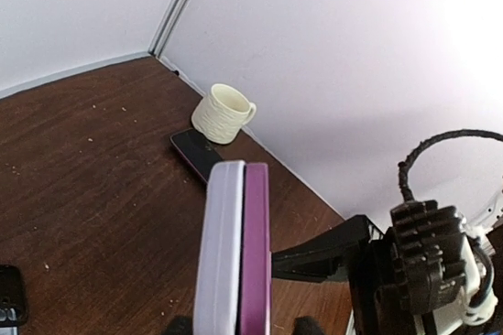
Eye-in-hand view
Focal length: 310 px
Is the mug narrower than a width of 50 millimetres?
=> Nope
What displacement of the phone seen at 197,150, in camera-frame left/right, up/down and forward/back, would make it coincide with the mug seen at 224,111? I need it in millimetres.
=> 47 to the right, 75 up, 13 forward
